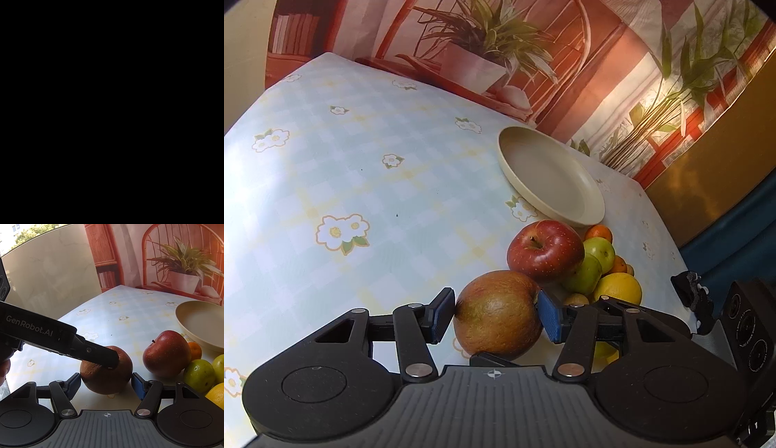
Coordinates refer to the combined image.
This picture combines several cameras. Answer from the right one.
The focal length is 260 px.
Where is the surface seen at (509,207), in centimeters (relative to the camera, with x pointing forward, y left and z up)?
(29.7, -1.8, 3.0)

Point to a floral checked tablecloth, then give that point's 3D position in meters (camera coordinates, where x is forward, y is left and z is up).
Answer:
(362, 172), at (0.220, 0.126, 0.058)

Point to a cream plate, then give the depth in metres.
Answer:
(545, 172), 0.383 metres

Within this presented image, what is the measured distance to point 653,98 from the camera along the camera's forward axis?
1.752 feet

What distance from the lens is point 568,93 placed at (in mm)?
536

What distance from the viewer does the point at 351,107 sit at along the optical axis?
0.264 meters

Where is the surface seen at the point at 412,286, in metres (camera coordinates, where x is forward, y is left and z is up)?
(0.186, 0.062, -0.040)

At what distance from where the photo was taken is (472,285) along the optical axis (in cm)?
15.3

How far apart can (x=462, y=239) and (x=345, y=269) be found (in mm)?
110

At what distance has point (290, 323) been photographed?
0.399 feet

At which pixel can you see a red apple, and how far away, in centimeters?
[545, 248], 20.6 centimeters

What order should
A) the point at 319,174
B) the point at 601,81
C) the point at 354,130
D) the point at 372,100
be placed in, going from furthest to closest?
the point at 601,81 → the point at 372,100 → the point at 354,130 → the point at 319,174

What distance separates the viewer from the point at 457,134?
336mm

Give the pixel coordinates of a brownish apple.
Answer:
(499, 317)

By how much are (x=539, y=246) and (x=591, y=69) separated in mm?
510

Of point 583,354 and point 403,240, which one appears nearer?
point 583,354

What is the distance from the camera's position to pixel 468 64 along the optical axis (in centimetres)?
46.0

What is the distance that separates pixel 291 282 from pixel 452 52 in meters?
0.513

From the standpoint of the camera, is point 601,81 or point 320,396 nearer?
point 320,396

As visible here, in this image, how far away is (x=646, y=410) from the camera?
0.040 m

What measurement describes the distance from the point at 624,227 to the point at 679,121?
482 millimetres
